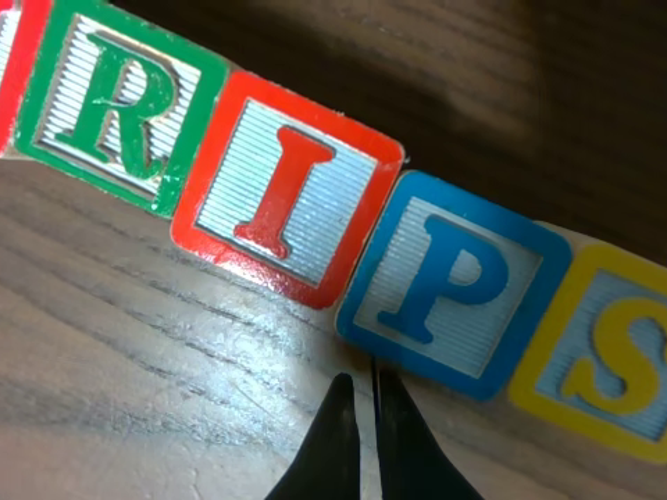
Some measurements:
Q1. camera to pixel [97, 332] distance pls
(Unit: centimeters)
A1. 11cm.

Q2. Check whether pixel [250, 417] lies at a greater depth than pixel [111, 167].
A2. Yes.

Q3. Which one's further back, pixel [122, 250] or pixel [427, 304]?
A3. Pixel [122, 250].

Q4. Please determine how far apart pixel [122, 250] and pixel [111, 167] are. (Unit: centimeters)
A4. 4cm.

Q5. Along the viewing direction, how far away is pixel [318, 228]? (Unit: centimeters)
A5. 7cm.

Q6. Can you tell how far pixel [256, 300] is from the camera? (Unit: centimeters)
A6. 11cm.

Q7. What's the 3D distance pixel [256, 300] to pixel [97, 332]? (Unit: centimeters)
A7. 4cm.

